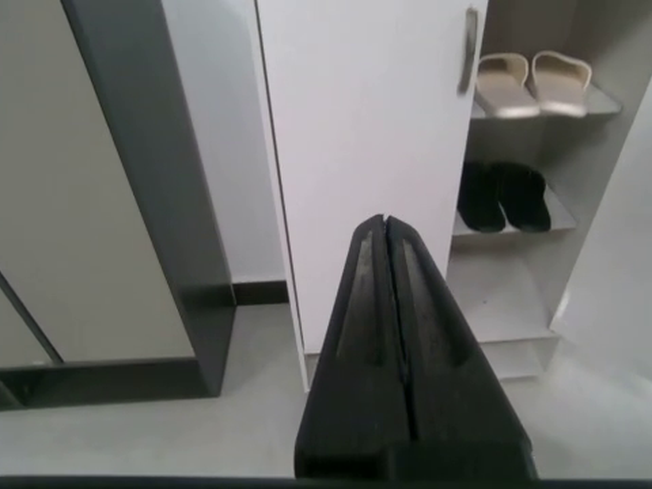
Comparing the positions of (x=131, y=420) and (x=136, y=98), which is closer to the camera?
(x=136, y=98)

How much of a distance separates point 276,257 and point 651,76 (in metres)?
0.707

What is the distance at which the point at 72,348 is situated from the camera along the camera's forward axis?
0.747m

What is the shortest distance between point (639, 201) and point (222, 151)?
2.178 feet

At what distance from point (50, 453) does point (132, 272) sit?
0.408 meters

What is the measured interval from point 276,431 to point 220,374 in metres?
0.159

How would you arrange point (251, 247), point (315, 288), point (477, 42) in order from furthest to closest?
1. point (251, 247)
2. point (315, 288)
3. point (477, 42)

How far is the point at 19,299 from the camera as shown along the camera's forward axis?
0.679 metres

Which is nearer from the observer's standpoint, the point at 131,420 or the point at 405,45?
the point at 405,45

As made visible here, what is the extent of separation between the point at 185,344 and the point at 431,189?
0.472 m

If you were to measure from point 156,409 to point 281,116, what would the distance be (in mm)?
621

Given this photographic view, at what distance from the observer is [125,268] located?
0.647 meters

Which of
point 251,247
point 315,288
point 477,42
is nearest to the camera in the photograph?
point 477,42

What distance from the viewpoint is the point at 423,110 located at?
514 mm

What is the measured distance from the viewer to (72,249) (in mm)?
625

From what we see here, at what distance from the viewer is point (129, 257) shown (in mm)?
635

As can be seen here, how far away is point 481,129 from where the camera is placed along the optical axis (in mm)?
815

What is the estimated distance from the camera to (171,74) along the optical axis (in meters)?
0.699

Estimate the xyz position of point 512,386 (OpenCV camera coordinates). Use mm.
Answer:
(365, 277, 848)

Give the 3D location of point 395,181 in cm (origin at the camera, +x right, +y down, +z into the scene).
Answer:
(9.0, -8.1, 56.9)

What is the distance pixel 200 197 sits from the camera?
821mm

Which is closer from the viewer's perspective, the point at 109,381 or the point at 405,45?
the point at 405,45

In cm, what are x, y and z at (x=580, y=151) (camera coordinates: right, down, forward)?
(40.0, -14.6, 67.9)
